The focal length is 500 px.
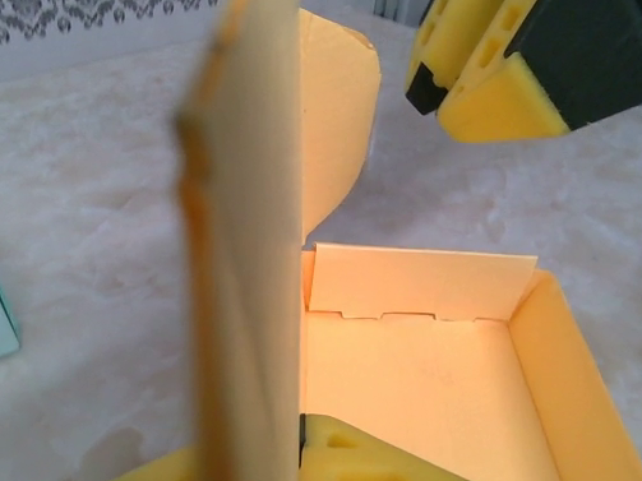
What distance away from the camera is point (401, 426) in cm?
20.9

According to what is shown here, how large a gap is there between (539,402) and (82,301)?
232 millimetres

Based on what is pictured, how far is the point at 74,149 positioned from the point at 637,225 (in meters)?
0.422

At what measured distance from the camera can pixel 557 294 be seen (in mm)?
220

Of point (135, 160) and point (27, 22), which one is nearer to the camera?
point (135, 160)

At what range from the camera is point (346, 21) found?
2.303 ft

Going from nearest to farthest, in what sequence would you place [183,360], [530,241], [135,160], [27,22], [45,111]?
[183,360] < [530,241] < [135,160] < [45,111] < [27,22]

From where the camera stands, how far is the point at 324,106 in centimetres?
16.8

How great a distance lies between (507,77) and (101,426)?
0.208m

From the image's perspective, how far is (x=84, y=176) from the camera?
35.7 centimetres

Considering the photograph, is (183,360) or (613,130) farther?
(613,130)

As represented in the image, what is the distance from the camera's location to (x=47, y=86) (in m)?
0.471

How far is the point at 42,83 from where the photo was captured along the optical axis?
1.552ft

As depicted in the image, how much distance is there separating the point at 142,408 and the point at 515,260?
6.96 inches

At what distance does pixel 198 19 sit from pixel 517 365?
0.529 m

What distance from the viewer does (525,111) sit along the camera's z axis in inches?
6.68

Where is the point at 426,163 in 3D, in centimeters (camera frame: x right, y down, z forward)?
(8.4, -6.1, 41.1)

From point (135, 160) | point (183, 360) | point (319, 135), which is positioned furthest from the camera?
point (135, 160)

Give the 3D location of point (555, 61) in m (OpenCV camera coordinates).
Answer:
(0.072, -0.055, 0.160)

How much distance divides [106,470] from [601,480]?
18.8 centimetres

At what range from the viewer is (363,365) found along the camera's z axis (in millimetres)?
228

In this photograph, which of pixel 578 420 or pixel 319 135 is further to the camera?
pixel 578 420

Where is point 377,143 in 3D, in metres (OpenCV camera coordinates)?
(0.047, -0.082, 0.432)
